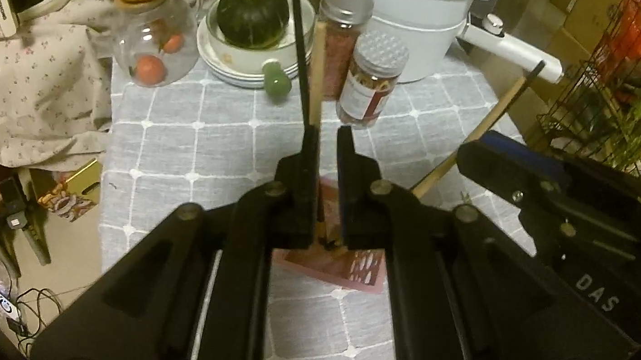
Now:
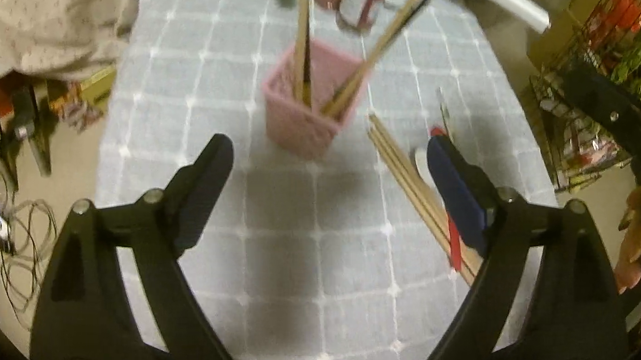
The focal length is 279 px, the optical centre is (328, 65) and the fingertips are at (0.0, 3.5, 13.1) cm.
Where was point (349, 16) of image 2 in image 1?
[353, 114]
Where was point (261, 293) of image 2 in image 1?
out of view
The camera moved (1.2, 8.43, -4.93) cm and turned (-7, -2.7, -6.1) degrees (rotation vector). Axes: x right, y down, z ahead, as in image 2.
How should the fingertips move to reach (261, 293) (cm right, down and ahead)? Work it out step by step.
Match in image 1: out of view, so can't triangulate
Depth by eye: about 18.4 cm
Right of the camera: about -6.1 cm
Down from the camera: about 20.7 cm
From the fingertips = (right, down, depth) - fingertips = (-6.1, 20.7, 18.4) - (0.0, 3.5, 13.1) = (-6.1, 17.2, 5.3) cm
Is that point where the fingertips would close? no
